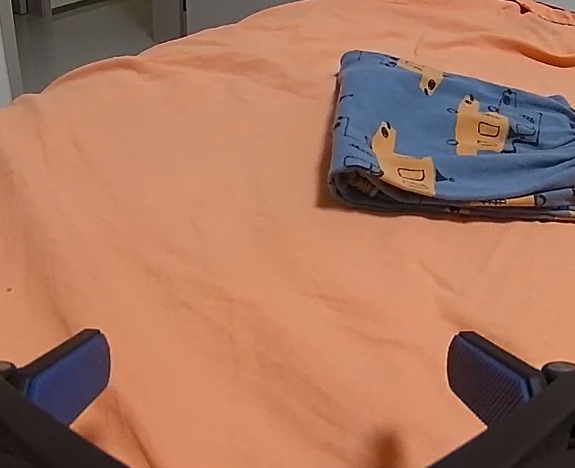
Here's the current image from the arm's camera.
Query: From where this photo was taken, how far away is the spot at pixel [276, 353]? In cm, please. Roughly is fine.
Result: 22 cm.
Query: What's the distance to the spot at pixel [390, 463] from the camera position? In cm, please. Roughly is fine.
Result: It's about 18 cm away.
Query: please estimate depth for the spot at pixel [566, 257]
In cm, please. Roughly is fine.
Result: It's about 28 cm away.
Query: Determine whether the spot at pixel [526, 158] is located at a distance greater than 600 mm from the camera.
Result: no
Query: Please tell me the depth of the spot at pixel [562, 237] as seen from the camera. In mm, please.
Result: Close to 299 mm.
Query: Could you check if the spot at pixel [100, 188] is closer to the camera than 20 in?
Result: yes
